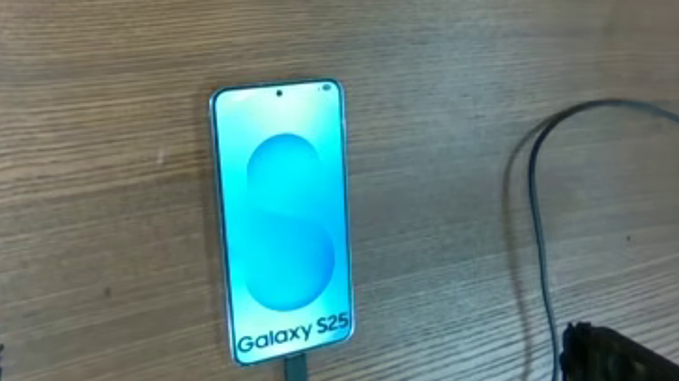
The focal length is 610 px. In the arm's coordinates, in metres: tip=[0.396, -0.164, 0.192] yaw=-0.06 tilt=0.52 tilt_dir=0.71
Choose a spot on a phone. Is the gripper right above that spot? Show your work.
Phone: at (277, 120)
Spot straight below the gripper: (122, 169)
Offset right in the image ≈ 0.075 m
Offset up in the image ≈ 0.023 m
Image right, in the arm's axes = (cos(yaw), sin(yaw)) = (cos(-0.06), sin(-0.06)) = (0.998, -0.060)
Image up, in the arm's axes = (-sin(yaw), cos(yaw)) = (0.060, 0.998)
Move = offset right * image right + offset up * image up = 0.075 * (0.998, -0.060) + 0.023 * (0.060, 0.998) = (0.076, 0.018) m
New position = tip + move = (0.396, -0.164) + (0.076, 0.018) = (0.472, -0.146) m
Length of the move = sqrt(0.076^2 + 0.018^2) = 0.078 m
Lined up (within 0.02 m)? 0.078 >= 0.02, so no
